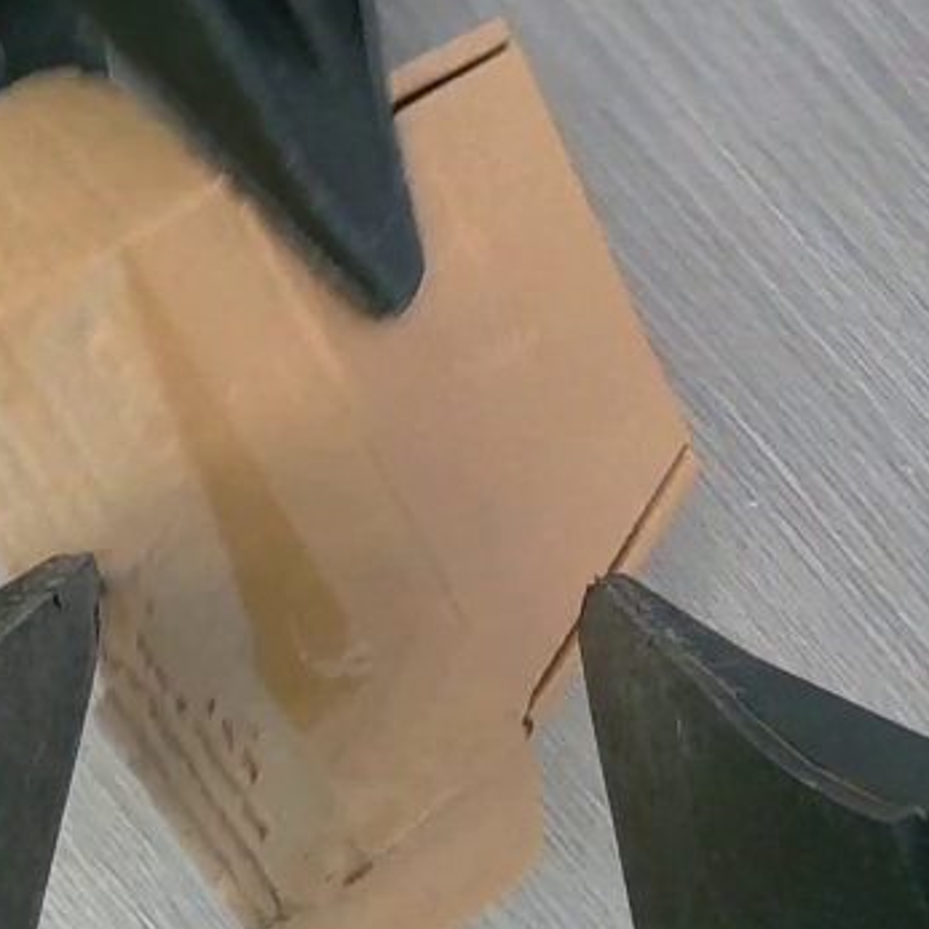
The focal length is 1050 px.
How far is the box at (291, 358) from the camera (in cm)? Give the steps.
Actual size ≈ 12.5 cm
Endpoints: (110, 87), (533, 722)
Apparent size = √((533 − 110)² + (722 − 87)²) = 763 px
Depth = focal length × actual size / apparent size = 1050 × 12.5 / 763 = 17.2 cm
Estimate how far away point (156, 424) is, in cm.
14.8
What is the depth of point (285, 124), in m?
0.151
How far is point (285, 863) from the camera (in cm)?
15.5
